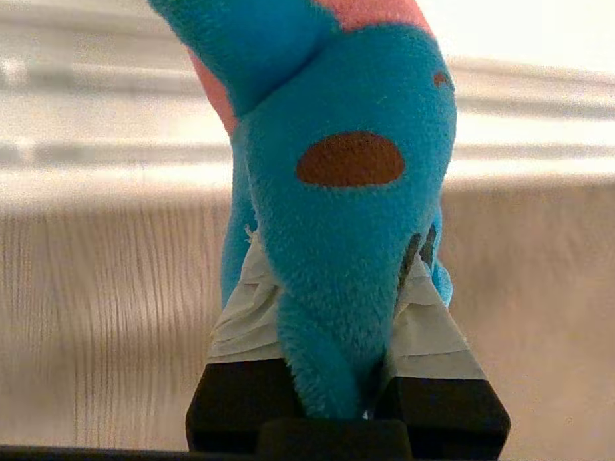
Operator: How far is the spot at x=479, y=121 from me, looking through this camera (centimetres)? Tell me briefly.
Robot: The spot at x=479, y=121 sits 38.2 centimeters from the camera.
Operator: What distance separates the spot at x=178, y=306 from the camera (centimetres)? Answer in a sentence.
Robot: The distance between the lens and the spot at x=178, y=306 is 36.3 centimeters.
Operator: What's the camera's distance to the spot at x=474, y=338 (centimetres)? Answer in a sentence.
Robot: In camera coordinates, the spot at x=474, y=338 has a depth of 59.9 centimeters.
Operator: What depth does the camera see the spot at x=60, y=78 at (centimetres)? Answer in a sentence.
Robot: In camera coordinates, the spot at x=60, y=78 has a depth of 21.7 centimeters.
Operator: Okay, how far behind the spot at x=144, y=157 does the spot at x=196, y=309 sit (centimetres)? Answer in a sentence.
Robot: Compared with the spot at x=144, y=157, the spot at x=196, y=309 is farther from the lens by 11.6 centimeters.
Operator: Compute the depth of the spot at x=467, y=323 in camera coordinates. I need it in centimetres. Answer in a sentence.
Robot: The spot at x=467, y=323 appears at a camera distance of 57.8 centimeters.
